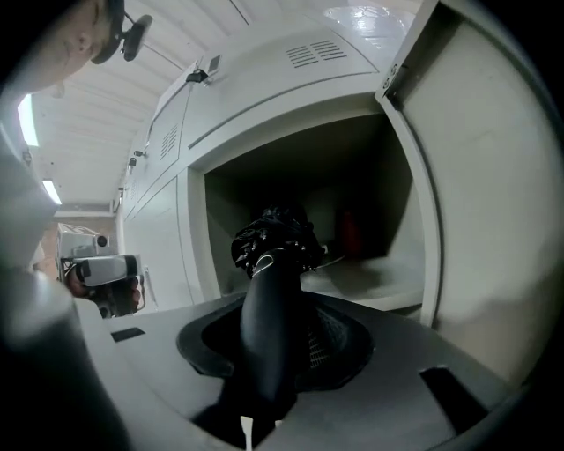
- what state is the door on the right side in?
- wide open
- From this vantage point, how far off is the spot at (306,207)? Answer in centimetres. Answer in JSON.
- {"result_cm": 47.9}
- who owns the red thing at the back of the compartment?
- i can't tell who owns it from the photo.
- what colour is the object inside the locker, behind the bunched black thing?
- red
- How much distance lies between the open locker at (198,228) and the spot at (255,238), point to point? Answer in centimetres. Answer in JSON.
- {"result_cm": 10.6}
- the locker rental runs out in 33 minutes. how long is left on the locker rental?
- there are 33 minutes left on the rental.
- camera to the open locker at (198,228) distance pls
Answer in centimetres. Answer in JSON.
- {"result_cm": 16.7}
